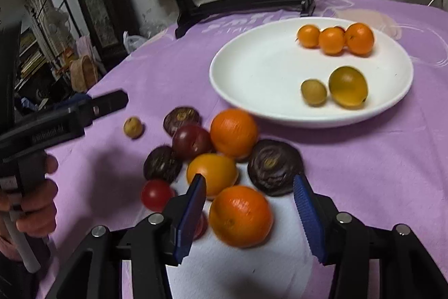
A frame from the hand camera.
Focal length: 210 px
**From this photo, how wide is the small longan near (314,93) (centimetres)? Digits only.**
2.5

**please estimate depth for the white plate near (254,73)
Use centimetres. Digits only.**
27.4

